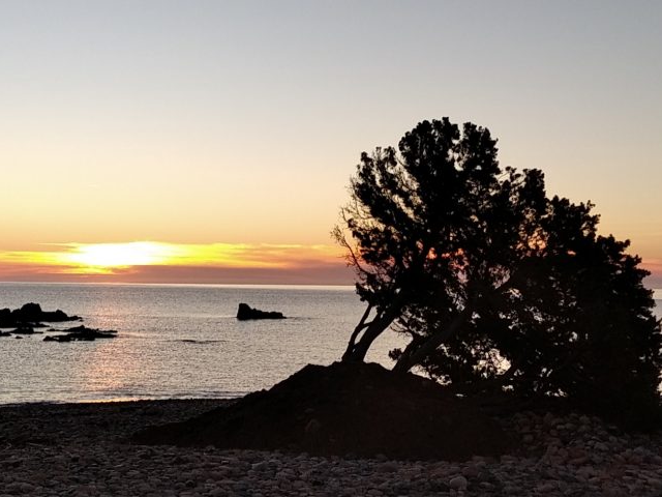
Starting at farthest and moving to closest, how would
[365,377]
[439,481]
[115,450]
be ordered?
1. [365,377]
2. [115,450]
3. [439,481]

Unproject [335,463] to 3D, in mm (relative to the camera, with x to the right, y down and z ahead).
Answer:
(110, 5130, 17586)

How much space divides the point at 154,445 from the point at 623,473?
41.2 ft

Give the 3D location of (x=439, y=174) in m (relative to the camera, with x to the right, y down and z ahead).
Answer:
(3.71, -2.54, 25.34)

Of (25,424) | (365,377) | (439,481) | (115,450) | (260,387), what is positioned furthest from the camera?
(260,387)

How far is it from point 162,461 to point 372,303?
1091 cm

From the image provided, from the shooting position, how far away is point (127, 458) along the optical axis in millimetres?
17740

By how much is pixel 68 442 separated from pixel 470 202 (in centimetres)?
1583

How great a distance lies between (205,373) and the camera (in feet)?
207

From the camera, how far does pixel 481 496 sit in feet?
46.0

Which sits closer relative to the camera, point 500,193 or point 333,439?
point 333,439

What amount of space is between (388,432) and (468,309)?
21.7ft

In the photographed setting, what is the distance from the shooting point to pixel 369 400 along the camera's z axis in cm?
2121

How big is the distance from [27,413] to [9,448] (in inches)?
527

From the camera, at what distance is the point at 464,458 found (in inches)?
751

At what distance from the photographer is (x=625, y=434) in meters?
22.2

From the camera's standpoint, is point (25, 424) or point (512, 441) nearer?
point (512, 441)

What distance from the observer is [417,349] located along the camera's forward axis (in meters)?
26.4

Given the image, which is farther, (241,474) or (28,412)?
(28,412)

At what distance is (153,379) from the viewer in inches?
2297

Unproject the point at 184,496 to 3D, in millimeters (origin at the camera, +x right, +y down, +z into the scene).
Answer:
(-2655, 4494, 13280)

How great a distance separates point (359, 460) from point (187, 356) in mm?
61706

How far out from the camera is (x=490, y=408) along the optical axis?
23244 mm
